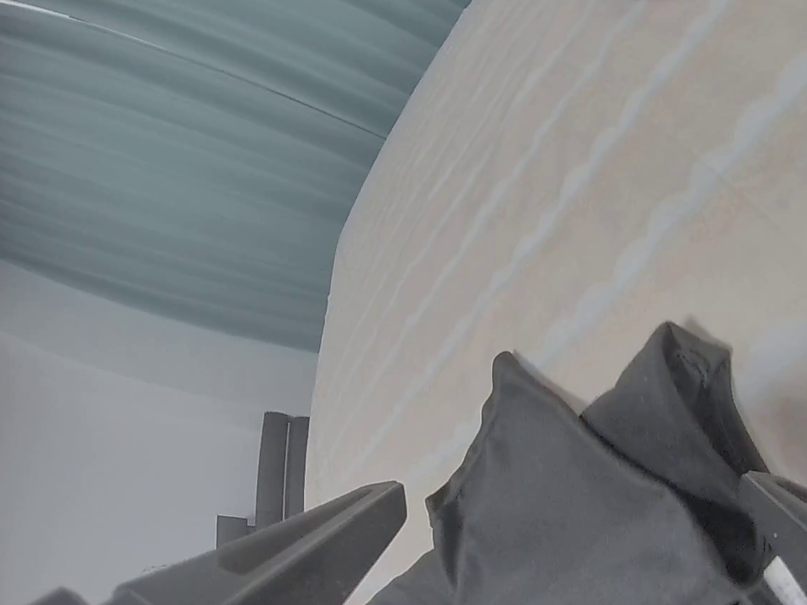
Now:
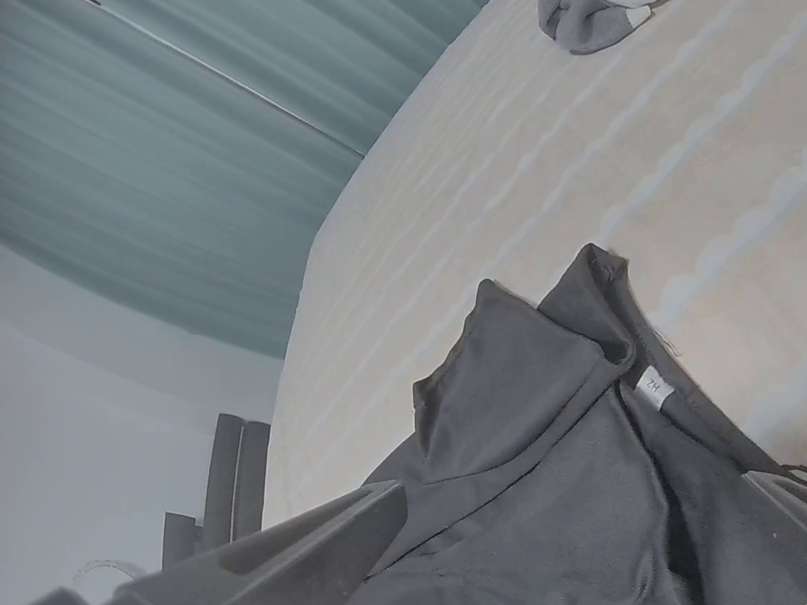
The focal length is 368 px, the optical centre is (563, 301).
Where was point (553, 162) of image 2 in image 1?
[629, 188]
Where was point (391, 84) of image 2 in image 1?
[407, 60]
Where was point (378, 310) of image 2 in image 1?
[393, 365]
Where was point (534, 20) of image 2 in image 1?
out of view
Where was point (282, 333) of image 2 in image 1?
[322, 326]
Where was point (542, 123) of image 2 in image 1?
[599, 111]
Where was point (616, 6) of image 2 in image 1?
out of view
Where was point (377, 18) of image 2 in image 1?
out of view
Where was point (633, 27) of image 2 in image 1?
out of view
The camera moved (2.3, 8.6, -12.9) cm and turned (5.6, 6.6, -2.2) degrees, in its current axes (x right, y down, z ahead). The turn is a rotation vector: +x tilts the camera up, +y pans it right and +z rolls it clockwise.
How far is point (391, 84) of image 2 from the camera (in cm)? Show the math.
Same point in image 1: (407, 60)
Lens distortion: too large to triangulate
Depth ~ 130.1 cm
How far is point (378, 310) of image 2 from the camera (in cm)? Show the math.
Same point in image 1: (393, 365)
Lens distortion: too large to triangulate
Depth ~ 48.1 cm
